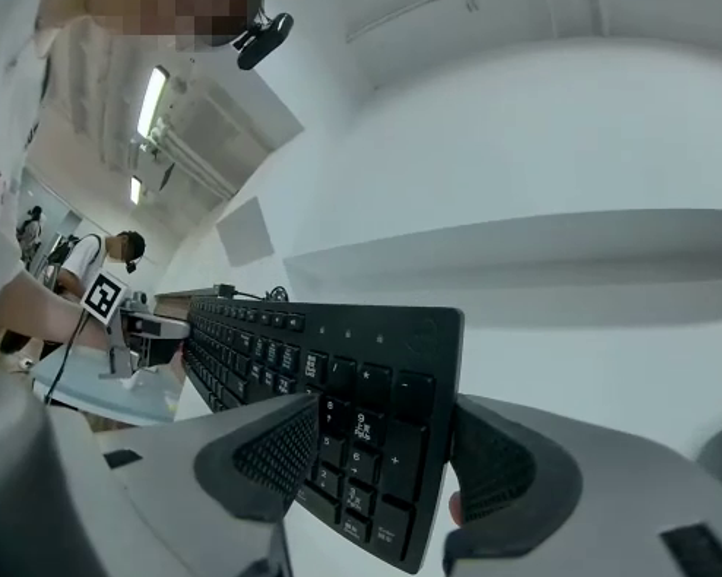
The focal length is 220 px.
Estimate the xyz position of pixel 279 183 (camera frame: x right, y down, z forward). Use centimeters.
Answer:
(-29.5, -37.2, 73.2)

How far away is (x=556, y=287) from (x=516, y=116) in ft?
1.595

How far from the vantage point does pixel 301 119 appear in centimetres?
89.6

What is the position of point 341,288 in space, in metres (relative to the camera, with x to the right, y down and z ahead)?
(-0.065, 0.000, 0.727)

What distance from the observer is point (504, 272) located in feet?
1.452

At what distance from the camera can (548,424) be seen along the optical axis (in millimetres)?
54

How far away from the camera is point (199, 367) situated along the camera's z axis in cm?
21.0

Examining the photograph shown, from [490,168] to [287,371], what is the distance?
1.712 feet

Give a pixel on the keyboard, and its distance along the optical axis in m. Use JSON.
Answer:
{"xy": [358, 421], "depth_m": 0.098}

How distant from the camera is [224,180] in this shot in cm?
242.0

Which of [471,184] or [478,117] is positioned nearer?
[471,184]

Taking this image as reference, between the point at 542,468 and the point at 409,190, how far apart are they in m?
0.559

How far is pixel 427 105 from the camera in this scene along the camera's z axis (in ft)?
2.399

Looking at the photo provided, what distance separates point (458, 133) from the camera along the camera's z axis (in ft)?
1.702

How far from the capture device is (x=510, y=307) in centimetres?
40.3

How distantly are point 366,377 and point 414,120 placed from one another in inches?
37.19

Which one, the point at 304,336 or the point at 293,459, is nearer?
the point at 293,459

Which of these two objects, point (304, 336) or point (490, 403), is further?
point (304, 336)
